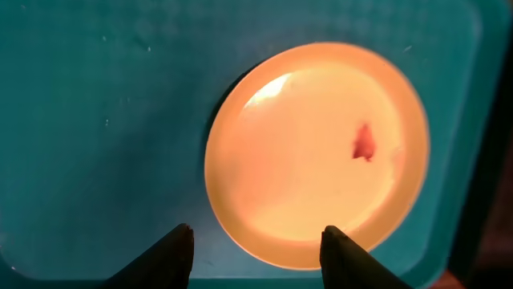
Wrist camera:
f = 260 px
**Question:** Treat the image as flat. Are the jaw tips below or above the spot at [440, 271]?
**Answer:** above

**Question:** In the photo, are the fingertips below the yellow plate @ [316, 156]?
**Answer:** yes

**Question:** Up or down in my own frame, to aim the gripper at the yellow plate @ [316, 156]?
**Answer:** down

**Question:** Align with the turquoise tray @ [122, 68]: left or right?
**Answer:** left

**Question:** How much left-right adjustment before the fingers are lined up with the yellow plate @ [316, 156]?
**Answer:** 5.2 centimeters to the right

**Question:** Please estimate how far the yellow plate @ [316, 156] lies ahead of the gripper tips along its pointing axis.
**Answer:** 13.1 centimeters

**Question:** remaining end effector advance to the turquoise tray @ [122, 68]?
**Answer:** 12.7 centimeters

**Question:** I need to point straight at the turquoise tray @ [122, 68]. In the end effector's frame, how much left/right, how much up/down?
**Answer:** 10.1 centimeters to the left, 3.9 centimeters up

